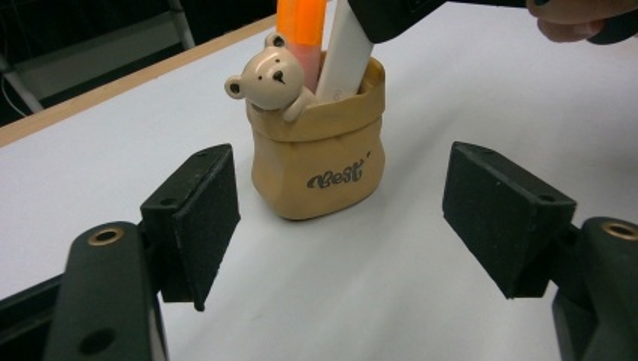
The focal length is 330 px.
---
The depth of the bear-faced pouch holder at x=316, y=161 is 6.8 inches.
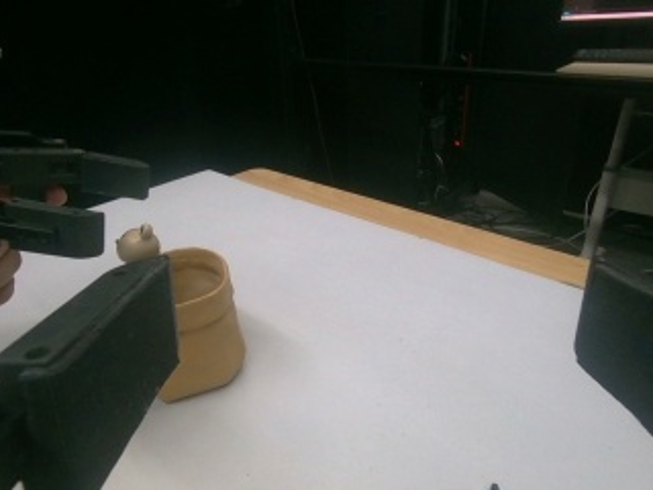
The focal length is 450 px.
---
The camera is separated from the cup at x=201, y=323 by 10.6 inches.
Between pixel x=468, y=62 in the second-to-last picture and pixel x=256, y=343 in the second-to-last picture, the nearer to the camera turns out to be pixel x=256, y=343 in the second-to-last picture.
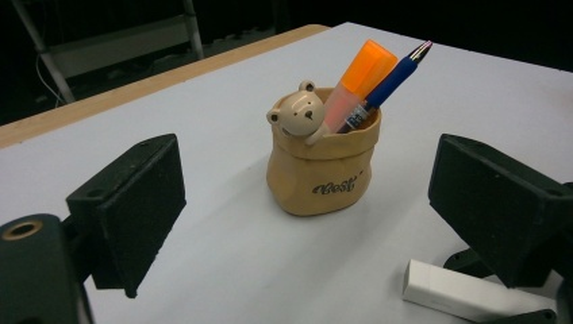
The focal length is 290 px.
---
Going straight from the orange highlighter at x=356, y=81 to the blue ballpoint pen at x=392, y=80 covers 1.0 inches.
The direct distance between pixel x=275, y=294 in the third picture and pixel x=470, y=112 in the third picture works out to 12.4 inches.
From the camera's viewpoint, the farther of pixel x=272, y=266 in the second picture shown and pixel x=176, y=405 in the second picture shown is pixel x=272, y=266 in the second picture shown.
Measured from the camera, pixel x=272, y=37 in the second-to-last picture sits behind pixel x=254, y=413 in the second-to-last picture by 48.3 inches.
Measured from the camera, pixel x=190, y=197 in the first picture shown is 2.9 inches away.
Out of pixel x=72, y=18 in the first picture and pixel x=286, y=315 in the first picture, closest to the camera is pixel x=286, y=315 in the first picture.
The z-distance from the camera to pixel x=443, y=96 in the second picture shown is 83.2 inches.
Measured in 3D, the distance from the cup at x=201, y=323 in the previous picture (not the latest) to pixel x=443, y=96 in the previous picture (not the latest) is 82.4 inches.
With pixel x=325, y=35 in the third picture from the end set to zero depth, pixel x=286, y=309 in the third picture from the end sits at -10.9 inches.
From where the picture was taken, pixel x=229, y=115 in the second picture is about 58.0 inches away.
